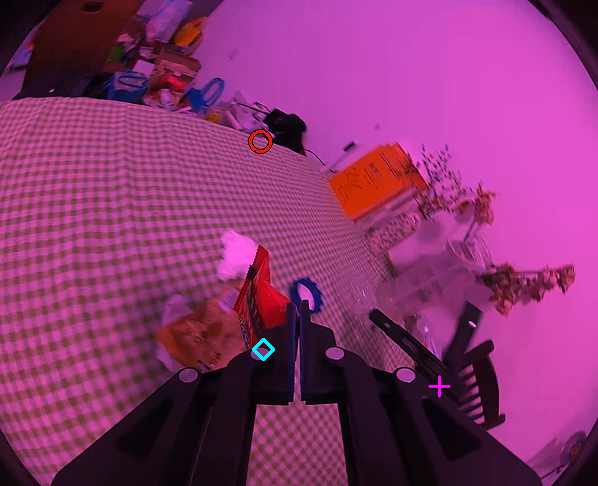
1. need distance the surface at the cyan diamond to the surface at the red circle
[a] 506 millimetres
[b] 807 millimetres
[a]
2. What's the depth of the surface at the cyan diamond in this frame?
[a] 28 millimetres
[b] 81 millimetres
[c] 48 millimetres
[b]
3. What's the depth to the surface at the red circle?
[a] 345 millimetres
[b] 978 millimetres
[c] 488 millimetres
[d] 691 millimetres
[c]
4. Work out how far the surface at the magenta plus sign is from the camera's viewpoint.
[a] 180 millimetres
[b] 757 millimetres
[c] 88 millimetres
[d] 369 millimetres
[a]
